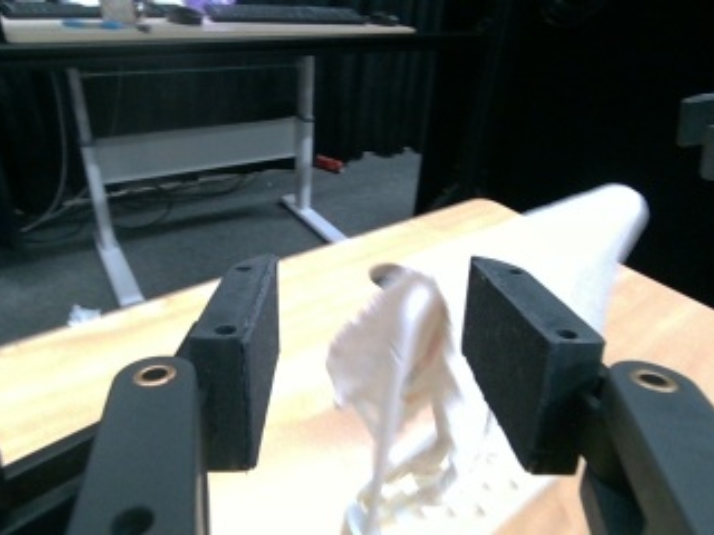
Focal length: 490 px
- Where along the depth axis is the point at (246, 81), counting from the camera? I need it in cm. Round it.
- It's roughly 192 cm from the lens.
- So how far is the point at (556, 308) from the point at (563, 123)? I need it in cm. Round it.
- approx 149 cm
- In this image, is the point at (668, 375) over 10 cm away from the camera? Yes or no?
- no
